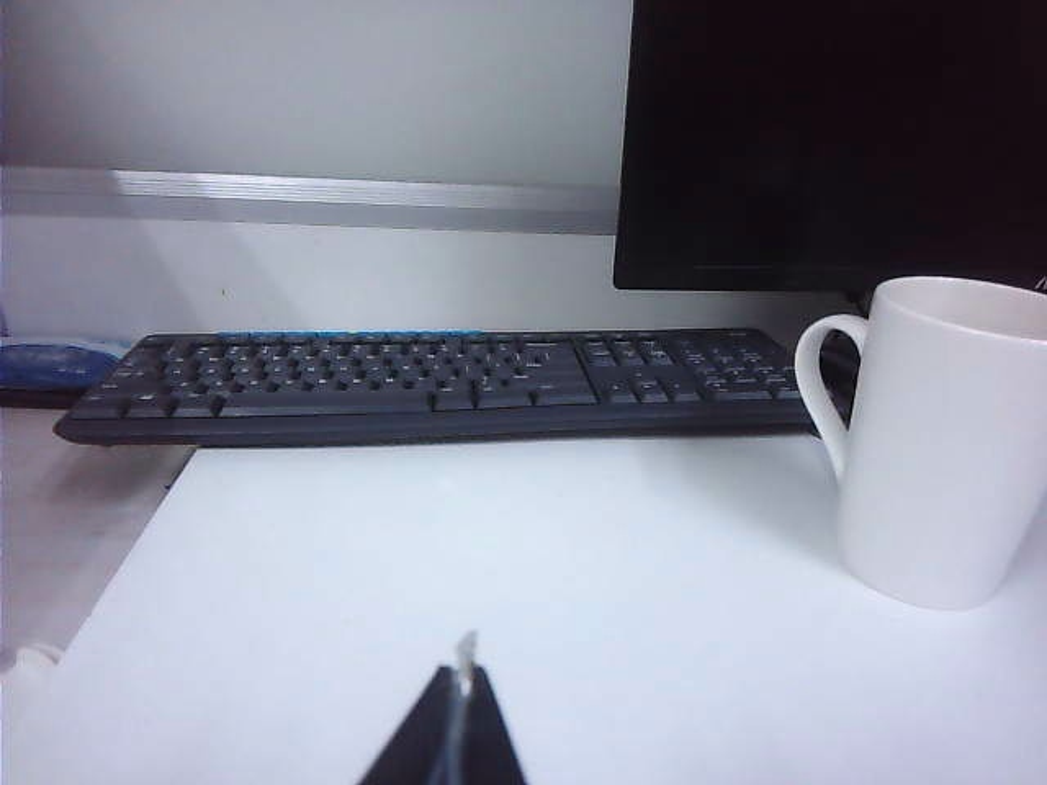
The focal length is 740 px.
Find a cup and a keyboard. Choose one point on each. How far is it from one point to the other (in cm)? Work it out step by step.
Cup: at (939, 462), depth: about 28.6 cm
Keyboard: at (223, 388), depth: about 41.4 cm
Difference in the image plane: about 33.0 cm
Depth difference = 41.4 - 28.6 = 12.8 cm
Total distance = sqrt(difference in the image plane^2 + depth difference^2) = sqrt(33.0^2 + 12.8^2) = 35.4 cm
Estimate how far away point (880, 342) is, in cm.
29.6
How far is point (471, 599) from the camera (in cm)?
30.1
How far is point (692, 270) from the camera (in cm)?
44.0
